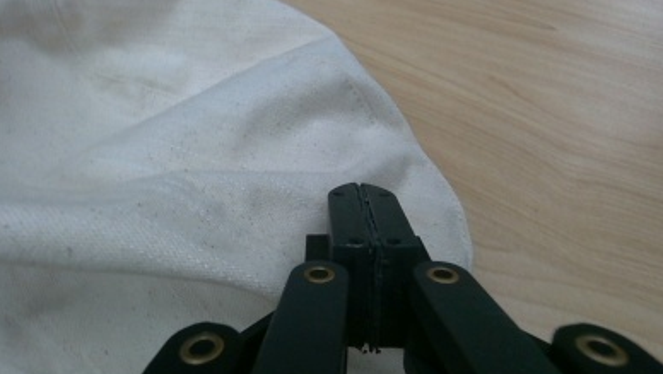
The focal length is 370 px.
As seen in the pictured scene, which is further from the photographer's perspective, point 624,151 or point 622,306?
point 624,151

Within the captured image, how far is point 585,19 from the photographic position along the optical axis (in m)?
0.23

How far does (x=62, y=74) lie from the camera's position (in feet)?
0.63

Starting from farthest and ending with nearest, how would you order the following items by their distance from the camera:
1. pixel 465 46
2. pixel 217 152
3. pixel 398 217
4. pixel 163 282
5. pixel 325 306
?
pixel 465 46 > pixel 217 152 > pixel 163 282 > pixel 398 217 > pixel 325 306

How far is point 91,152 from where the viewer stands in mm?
170

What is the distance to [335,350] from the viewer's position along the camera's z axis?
0.05 m

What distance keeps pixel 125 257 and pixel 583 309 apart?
0.17m

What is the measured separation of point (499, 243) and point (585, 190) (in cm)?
5.1

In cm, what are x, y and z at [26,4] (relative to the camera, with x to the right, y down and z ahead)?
(-16.1, -9.7, 19.4)

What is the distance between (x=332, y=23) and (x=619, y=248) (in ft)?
0.62

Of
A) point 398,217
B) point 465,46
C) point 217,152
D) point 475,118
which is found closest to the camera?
point 398,217

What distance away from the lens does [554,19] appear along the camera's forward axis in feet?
0.75

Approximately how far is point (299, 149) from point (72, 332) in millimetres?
107

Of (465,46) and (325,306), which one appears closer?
(325,306)

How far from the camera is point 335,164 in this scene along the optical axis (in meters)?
0.16

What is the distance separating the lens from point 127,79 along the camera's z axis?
194mm

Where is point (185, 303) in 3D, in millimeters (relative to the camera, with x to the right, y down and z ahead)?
(-50, 40, 127)

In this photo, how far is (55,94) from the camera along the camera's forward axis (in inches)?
7.41

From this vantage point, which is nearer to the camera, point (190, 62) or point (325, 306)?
point (325, 306)

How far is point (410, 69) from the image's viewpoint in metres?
0.21

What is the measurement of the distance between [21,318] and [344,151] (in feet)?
0.43

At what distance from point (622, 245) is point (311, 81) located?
152mm

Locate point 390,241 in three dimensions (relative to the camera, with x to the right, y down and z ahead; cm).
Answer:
(1.3, 1.2, 8.3)
